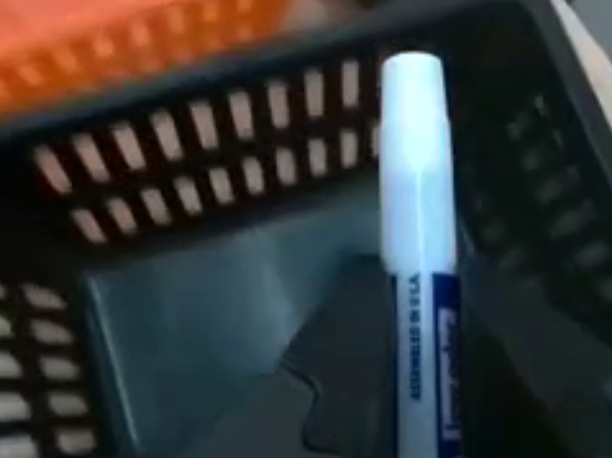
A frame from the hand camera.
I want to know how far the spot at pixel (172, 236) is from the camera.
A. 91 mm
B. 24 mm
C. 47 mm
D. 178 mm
D.

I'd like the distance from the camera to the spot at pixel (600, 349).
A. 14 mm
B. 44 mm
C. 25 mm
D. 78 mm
D.

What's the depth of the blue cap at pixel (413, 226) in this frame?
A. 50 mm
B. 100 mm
B.

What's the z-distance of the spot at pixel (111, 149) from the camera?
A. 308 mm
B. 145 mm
B.

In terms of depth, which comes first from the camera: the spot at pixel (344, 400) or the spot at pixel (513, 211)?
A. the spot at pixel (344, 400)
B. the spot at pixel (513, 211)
A.

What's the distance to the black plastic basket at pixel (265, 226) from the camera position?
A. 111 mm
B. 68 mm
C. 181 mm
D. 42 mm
C.

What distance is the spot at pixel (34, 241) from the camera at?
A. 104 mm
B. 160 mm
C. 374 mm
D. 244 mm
B.

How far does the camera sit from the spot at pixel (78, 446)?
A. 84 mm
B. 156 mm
B.

